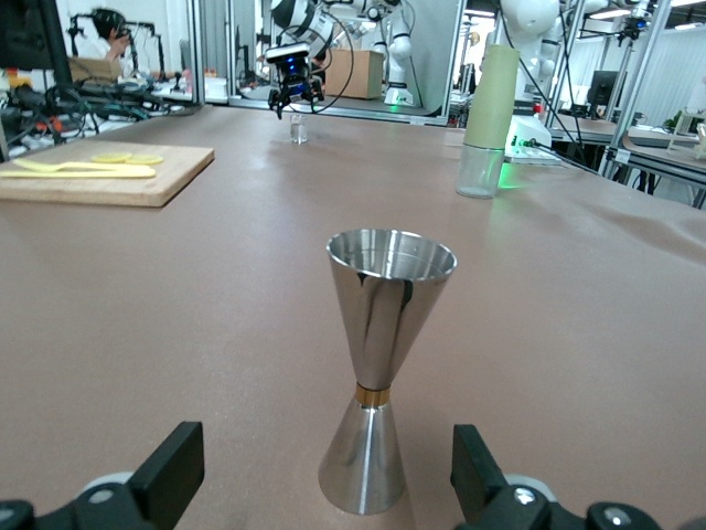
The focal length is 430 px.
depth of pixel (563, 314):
14.6 inches
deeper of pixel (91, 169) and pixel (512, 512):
pixel (91, 169)
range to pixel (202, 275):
14.7 inches
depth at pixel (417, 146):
48.8 inches
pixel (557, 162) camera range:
45.1 inches
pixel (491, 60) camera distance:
26.1 inches
